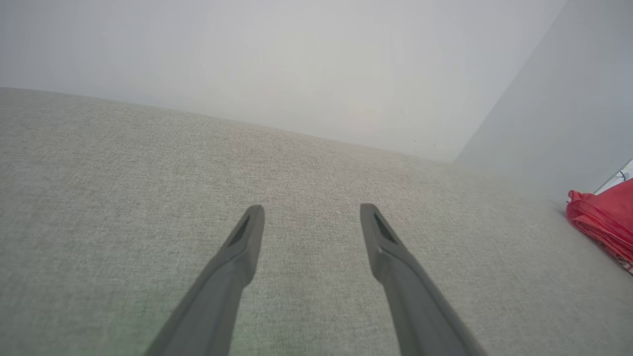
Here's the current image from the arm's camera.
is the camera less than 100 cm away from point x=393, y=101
yes
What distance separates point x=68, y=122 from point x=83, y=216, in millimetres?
about 140 mm
